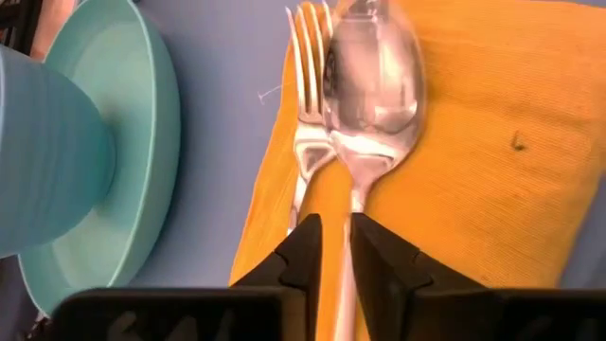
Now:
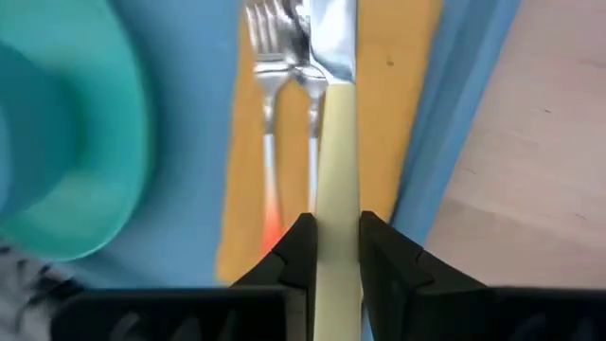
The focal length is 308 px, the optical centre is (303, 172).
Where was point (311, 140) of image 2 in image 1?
hidden
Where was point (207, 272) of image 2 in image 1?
out of view
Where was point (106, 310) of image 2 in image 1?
on the gripper
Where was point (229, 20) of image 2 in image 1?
[275, 66]
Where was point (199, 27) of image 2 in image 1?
[241, 74]
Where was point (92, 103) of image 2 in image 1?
[127, 148]
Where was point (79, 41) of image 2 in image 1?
[134, 84]
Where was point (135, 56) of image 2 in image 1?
[162, 100]
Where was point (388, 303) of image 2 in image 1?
on the gripper
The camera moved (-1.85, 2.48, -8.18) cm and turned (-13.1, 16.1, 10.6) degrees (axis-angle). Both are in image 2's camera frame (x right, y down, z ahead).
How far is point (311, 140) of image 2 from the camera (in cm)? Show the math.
Same point in image 1: hidden, so can't triangulate
Depth ≈ 20.7 cm
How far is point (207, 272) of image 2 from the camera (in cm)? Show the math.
Same point in image 1: out of view, so can't triangulate
Depth ≈ 27.3 cm
